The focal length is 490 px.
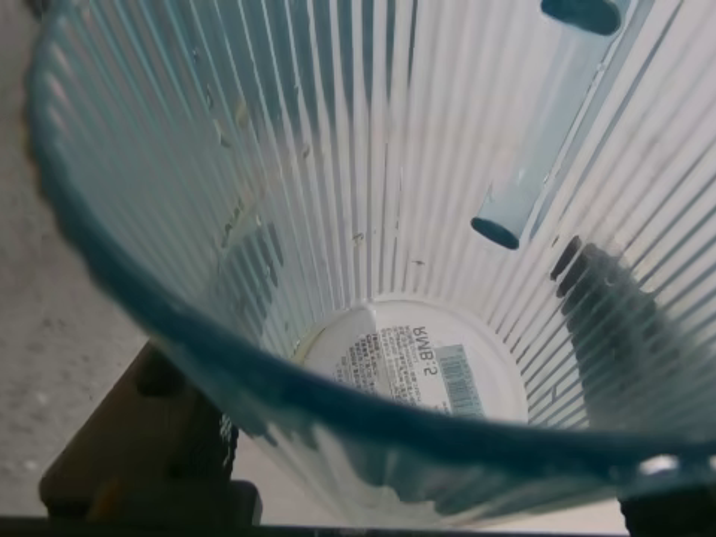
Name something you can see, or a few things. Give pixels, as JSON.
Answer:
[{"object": "cup", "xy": [391, 194]}]

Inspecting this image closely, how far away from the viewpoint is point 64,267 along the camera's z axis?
0.220 meters

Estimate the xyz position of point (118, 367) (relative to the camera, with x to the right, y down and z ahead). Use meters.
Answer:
(-0.120, 0.050, 0.246)

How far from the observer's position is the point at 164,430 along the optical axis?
74mm

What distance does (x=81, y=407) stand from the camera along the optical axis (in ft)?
0.743

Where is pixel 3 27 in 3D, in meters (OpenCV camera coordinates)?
(-0.142, -0.096, 0.197)

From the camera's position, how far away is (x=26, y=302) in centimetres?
20.4

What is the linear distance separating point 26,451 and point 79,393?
0.031 m

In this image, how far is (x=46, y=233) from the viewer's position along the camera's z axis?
213 mm

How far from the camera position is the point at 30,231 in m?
0.206

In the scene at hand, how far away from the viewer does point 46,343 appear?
0.696ft

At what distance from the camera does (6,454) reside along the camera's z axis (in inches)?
7.72

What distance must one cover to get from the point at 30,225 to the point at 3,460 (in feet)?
0.312
